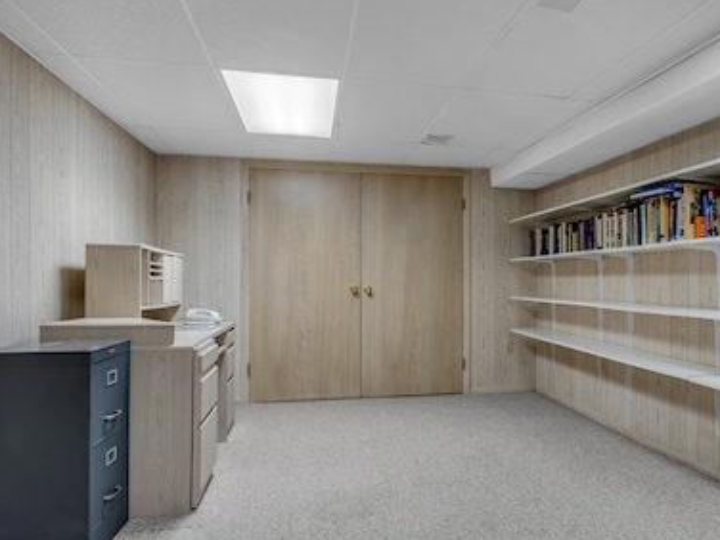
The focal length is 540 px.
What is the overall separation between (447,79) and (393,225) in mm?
2428

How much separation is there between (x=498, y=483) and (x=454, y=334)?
2474 mm

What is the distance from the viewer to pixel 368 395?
5.23 m

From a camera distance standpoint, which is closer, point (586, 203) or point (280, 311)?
point (586, 203)

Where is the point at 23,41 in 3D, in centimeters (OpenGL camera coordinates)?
(-152, 106, -284)

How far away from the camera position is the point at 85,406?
2346 mm

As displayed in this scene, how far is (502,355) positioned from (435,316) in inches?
31.3

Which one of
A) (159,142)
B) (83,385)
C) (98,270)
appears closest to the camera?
(83,385)

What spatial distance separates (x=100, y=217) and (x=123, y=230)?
429mm

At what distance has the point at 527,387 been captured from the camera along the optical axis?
5.31 meters

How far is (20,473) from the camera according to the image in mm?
2331

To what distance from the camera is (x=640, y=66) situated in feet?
8.50

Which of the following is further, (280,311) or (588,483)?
(280,311)

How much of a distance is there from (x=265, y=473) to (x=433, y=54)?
2497 millimetres

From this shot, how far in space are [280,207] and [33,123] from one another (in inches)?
93.6

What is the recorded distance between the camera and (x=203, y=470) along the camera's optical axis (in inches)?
115

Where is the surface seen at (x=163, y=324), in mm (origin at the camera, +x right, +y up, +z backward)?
(-936, -273, -2871)

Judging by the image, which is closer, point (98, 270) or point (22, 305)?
point (22, 305)

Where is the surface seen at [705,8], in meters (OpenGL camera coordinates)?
(1.40, 1.06, -2.00)

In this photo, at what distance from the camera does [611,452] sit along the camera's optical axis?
330 cm

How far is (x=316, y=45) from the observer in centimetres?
262

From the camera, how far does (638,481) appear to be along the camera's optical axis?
2.79m

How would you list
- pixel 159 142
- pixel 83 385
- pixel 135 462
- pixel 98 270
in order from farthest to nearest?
pixel 159 142, pixel 98 270, pixel 135 462, pixel 83 385
